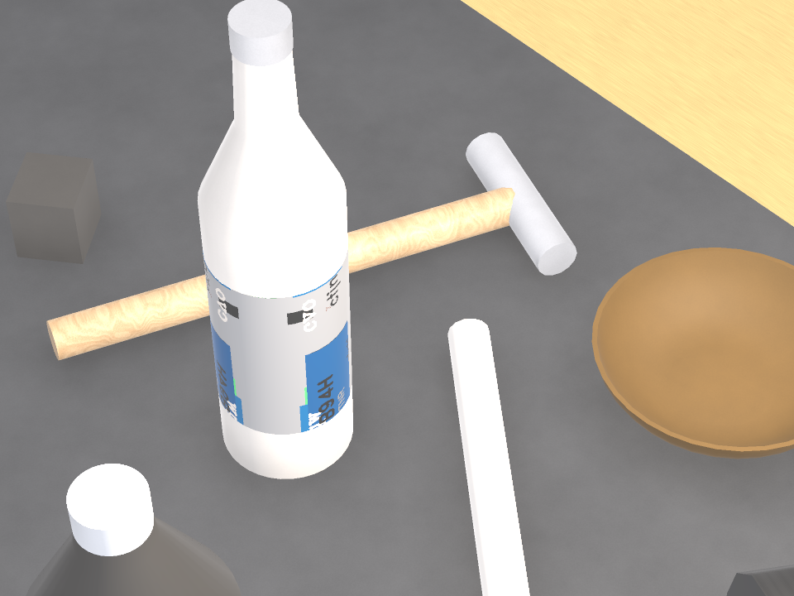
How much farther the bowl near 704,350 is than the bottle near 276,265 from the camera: 7 inches.
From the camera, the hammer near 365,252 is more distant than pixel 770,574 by 13 inches.
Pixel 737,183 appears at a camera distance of 87 inches.
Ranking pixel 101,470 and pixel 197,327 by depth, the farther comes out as pixel 197,327.
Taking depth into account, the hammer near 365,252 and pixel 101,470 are 20 inches apart.
